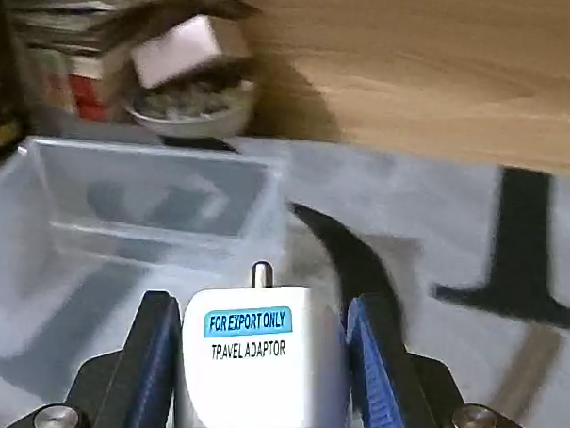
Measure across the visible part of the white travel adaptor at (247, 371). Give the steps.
Physical span ≈ 3.1 cm
Edge pixels: (179, 371), (348, 371)
Span in the image = 348 - 179 = 169 px
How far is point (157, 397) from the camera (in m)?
0.094
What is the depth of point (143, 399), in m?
0.087
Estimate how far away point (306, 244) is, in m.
0.366
